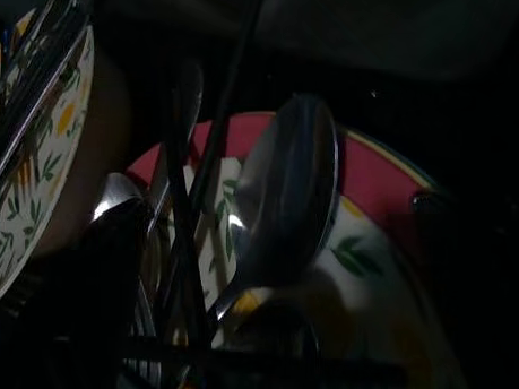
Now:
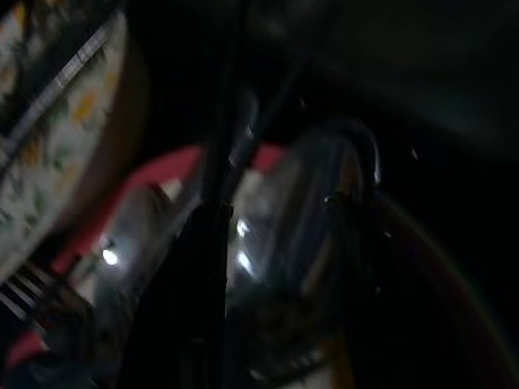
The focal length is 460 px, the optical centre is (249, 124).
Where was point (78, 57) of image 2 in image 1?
[53, 74]
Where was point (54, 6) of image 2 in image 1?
[28, 35]
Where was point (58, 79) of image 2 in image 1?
[36, 98]
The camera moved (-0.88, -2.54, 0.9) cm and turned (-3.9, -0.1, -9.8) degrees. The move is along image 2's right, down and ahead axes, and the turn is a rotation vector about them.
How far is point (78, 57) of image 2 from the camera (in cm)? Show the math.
Match in image 1: (53, 74)
Lens distortion: small
Without the rotation = (53, 74) rotated by (3.9, 0.1, 9.8) degrees = (66, 9)
Disparity in y = 9 - 57 = -48 px
Pixels from centre = 9 - 124 = -115 px
Depth = (focal length * move down - pixels from centre * move ahead) / disparity = (460 * (-2.54) - (-115) * 0.9) / (-48) = (-1168.4 - (-103.5)) / (-48) = -1064.9 / (-48) = 22.2 cm
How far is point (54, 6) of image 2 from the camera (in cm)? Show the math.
Match in image 1: (28, 35)
Lens distortion: small
Without the rotation = (28, 35) rotated by (3.9, 0.1, 9.8) degrees = (46, -35)
Disparity in y = -35 - 6 = -41 px
Pixels from centre = -35 - 124 = -159 px
Depth = (focal length * move down - pixels from centre * move ahead) / disparity = (460 * (-2.54) - (-159) * 0.9) / (-41) = (-1168.4 - (-143.1)) / (-41) = -1025.3 / (-41) = 25.0 cm
